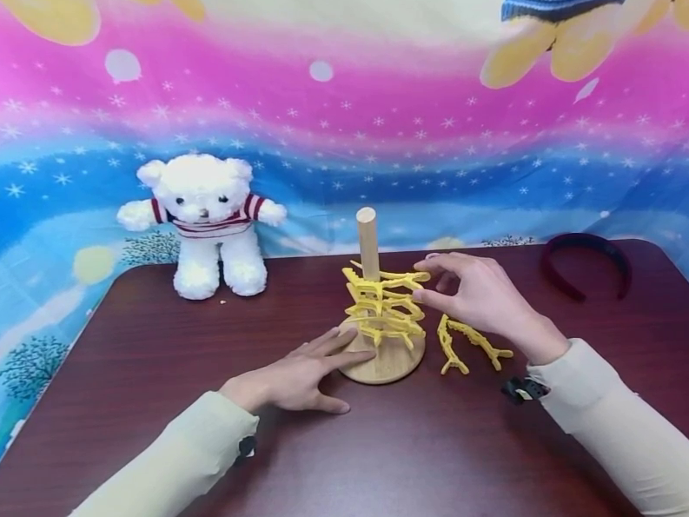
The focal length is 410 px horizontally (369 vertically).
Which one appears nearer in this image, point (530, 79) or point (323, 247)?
point (530, 79)

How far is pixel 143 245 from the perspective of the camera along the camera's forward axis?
0.77 m

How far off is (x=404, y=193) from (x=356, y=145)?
151 millimetres

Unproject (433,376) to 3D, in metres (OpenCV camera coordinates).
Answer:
(0.125, 0.184, 0.563)

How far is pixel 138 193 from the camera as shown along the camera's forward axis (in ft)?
2.25

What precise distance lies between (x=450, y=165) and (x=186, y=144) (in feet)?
1.30

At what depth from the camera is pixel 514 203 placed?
0.69 meters

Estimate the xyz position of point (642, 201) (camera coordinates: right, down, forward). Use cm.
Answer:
(52.5, -11.2, 65.3)

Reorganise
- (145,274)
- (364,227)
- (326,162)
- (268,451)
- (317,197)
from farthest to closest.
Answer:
(145,274)
(317,197)
(326,162)
(268,451)
(364,227)

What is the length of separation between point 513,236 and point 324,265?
1.176ft

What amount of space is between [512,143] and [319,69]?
0.30 meters

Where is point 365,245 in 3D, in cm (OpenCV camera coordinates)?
(2.3, -1.6, 44.1)

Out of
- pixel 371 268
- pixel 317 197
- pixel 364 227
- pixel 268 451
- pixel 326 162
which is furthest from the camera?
pixel 317 197

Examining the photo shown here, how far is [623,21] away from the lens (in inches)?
16.82

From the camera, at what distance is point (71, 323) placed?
2.317 ft

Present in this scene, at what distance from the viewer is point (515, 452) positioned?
0.48 meters

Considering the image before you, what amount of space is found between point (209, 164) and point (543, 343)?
1.628ft

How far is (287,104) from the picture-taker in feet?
1.78

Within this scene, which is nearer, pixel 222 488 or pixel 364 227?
pixel 364 227

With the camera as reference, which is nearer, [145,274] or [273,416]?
[273,416]

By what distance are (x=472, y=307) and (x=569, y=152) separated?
403 millimetres

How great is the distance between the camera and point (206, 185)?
587 mm

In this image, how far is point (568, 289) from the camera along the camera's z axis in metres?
0.65
